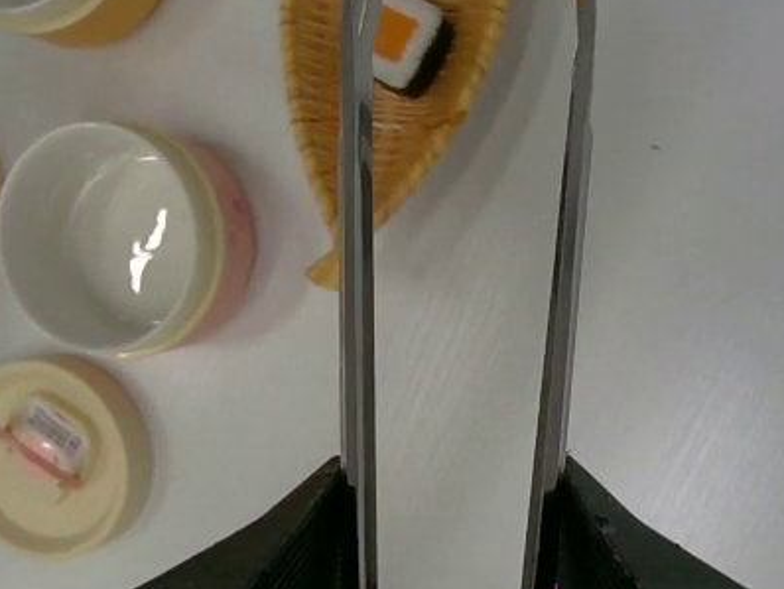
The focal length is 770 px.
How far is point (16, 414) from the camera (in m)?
0.427
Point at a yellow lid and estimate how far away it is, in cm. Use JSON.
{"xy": [50, 442], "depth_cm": 42.3}
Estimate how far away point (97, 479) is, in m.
0.428
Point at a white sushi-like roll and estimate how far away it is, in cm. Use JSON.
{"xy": [414, 30], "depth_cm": 34.6}
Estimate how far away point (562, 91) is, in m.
0.366
